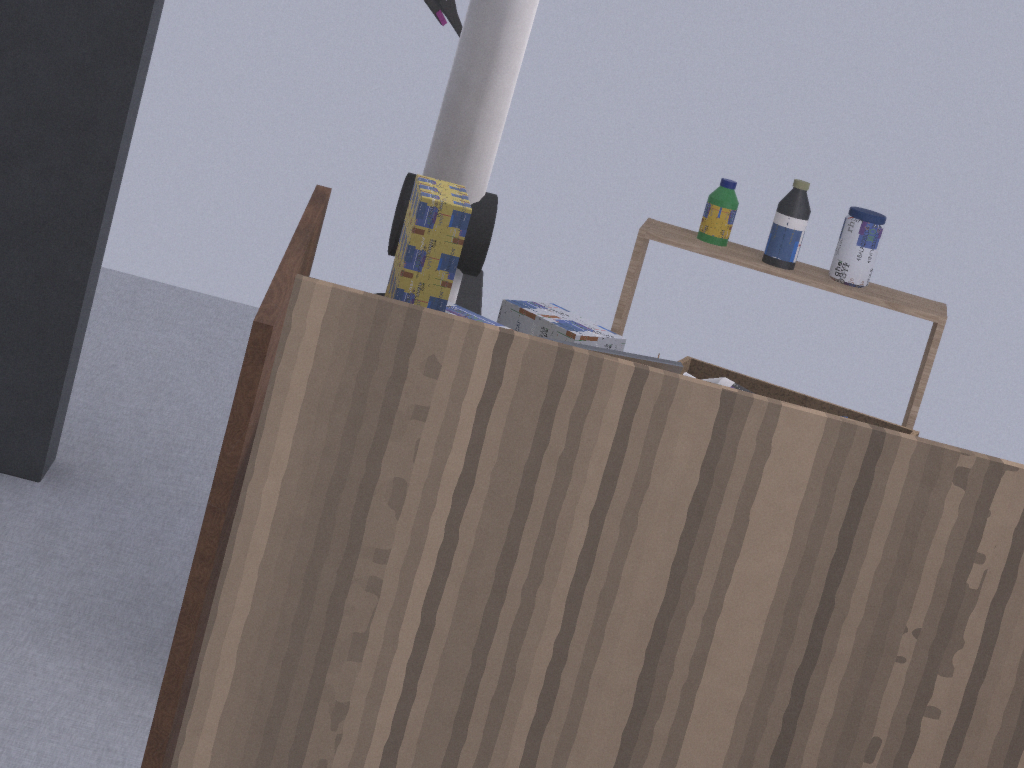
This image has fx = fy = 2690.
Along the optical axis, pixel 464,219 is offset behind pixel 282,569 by 54 centimeters.
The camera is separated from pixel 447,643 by 247 centimeters.
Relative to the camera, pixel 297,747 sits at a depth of 250 centimeters.
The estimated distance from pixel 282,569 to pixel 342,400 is 17 centimeters.
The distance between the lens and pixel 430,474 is 244 centimeters.
